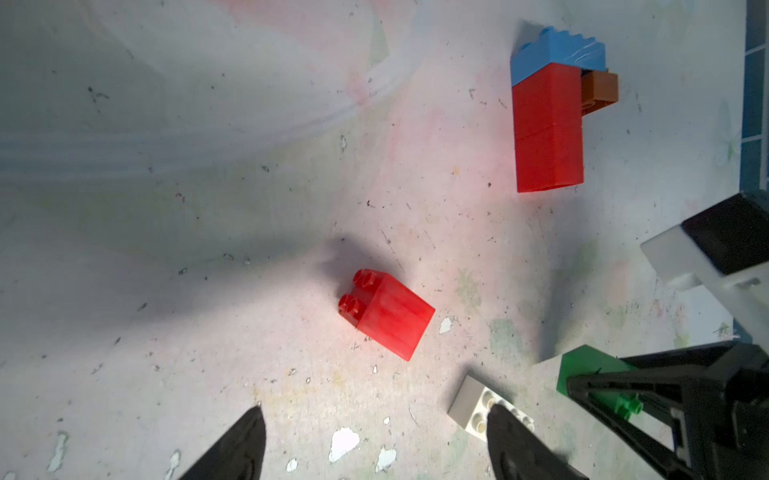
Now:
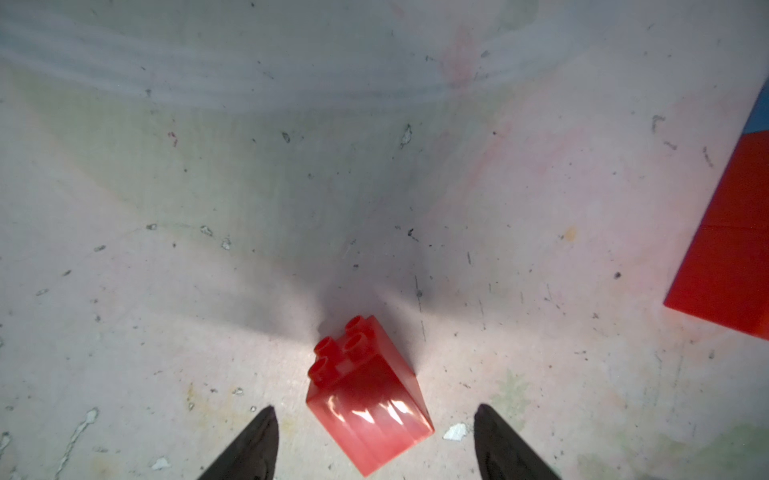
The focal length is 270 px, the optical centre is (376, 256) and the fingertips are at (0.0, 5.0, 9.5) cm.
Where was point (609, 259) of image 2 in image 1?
[481, 176]
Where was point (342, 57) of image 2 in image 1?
[285, 104]
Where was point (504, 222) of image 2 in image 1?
[419, 176]
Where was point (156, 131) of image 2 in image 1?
[165, 196]
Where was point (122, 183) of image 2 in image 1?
[147, 245]
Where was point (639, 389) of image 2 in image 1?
[528, 247]
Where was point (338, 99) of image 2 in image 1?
[292, 132]
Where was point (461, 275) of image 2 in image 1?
[408, 219]
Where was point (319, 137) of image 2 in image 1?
[288, 161]
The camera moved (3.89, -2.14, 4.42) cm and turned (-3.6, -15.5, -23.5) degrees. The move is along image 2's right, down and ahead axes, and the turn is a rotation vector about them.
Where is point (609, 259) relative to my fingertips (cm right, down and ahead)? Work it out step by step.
Same point in image 1: (481, 176)
Lens distortion: small, but non-square pixels can throw off triangulation
Estimated depth ≈ 12.4 cm
Right of the camera = (x − centre x) × depth / focal length = (609 − 376) × 12.4 / 270 = 10.7 cm
Down from the camera = (y − centre y) × depth / focal length = (259 − 256) × 12.4 / 270 = 0.1 cm
Offset = (right, down, depth) − fingertips = (10.7, 0.1, 12.4) − (0.0, 5.0, 9.5) = (10.7, -4.9, 2.9) cm
If I closed now, would that point be between the fingertips? no
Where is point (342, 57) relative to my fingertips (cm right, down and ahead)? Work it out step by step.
Same point in image 1: (285, 104)
Lens distortion: small
With the camera's turn undone = (285, 104) rotated by (3.6, 15.5, 23.5) degrees = (429, 75)
Shift in x = 429 − 342 = 87 px
Pixels from centre = 429 − 376 = 53 px
Depth = (focal length × move right − pixels from centre × move ahead) / shift = (270 × 3.89 − 53 × 4.42) / 87 = (1050.3 − 234.26) / 87 = 816.04 / 87 = 9.4 cm
Right of the camera ≈ -1.2 cm
Down from the camera ≈ -6.5 cm
Offset = (right, down, depth) − fingertips = (-1.2, -6.5, 9.4) − (0.0, 5.0, 9.5) = (-1.2, -11.5, -0.1) cm
If I closed now, would that point be between the fingertips? no
